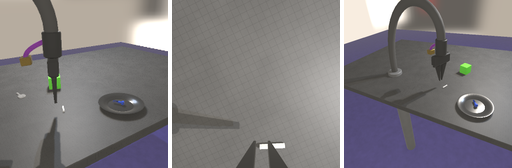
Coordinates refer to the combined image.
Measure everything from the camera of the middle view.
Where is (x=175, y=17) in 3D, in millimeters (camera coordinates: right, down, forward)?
(-94, -78, 162)

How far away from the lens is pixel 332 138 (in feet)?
0.553

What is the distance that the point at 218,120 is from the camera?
0.172m

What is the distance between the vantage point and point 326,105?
165 millimetres

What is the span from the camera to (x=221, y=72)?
0.166m

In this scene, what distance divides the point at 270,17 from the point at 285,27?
21 millimetres

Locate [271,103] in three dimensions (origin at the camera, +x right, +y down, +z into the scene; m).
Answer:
(0.020, 0.024, 0.167)

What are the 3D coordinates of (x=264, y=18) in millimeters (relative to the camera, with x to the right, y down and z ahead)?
(10, -77, 158)

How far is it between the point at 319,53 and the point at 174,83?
0.589 ft

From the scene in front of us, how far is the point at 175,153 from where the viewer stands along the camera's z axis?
0.588ft

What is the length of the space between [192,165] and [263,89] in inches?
5.33

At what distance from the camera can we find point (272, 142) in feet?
0.566

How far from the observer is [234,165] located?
0.583 ft

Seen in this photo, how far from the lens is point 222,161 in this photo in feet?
0.583

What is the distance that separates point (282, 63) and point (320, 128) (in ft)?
0.311

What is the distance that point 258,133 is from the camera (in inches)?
6.77

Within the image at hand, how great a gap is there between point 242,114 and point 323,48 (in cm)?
12.6
